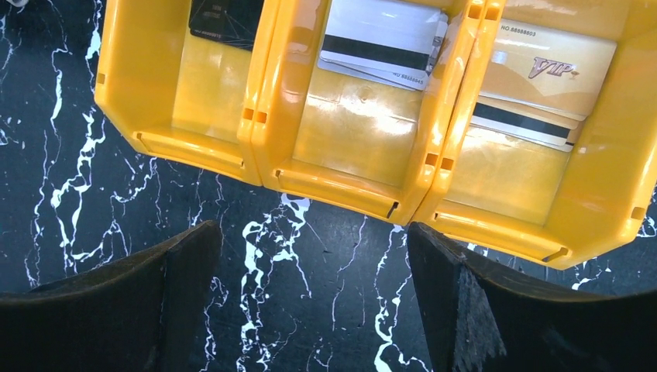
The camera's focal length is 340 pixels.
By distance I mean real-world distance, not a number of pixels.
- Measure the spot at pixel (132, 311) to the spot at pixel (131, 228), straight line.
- approx. 299 millimeters
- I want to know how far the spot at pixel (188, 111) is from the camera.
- approx. 307 millimeters
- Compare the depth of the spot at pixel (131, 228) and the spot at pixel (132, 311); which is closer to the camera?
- the spot at pixel (132, 311)
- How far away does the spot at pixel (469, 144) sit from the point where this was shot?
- approx. 273 millimeters
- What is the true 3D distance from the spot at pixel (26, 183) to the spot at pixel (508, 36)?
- approx. 478 millimeters
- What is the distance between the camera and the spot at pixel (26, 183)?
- approx. 351 millimeters
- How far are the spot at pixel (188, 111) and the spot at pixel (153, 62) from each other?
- approx. 51 millimeters
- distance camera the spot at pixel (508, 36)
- approx. 250 millimeters
